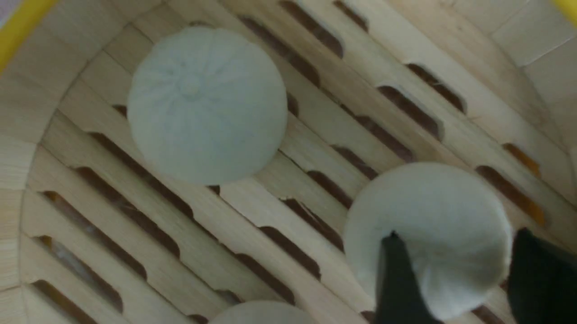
Where along the depth axis is the spot at pixel (445, 299), counting from the camera in cm? Round it. Format: JSON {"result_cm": 12}
Need depth of the spot at pixel (485, 195) from the camera. In cm, please. Round it. Format: JSON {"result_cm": 13}
Q: distance between the spot at pixel (416, 53) and the spot at pixel (439, 238) in cm? Round it. Format: JSON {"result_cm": 7}
If I'm looking through this camera, how far away is the spot at pixel (491, 87) in cm? Round it. Format: JSON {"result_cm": 15}
depth from camera for the spot at pixel (416, 53)
In cm, please. Round it. Format: JSON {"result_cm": 15}
Say the depth of the spot at pixel (439, 238). In cm, please. Round it. Format: JSON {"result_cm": 13}
How far into the scene is the spot at pixel (153, 219), counting from the camera in cm? Round it. Format: JSON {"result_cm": 14}
